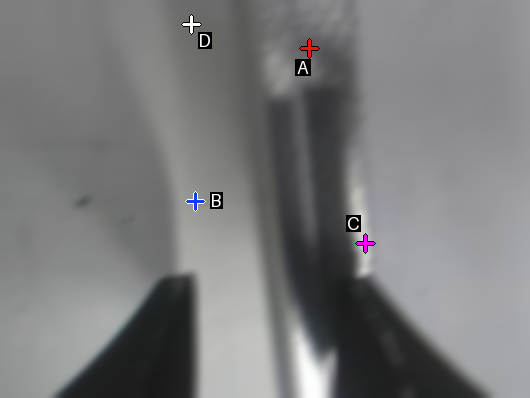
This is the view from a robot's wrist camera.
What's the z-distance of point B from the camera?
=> approximately 12.6 cm
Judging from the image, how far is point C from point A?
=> approximately 4.0 cm
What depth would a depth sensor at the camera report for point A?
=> approximately 10.9 cm
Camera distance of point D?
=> approximately 11.0 cm
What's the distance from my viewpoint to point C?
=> approximately 12.8 cm
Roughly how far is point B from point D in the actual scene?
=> approximately 3.4 cm
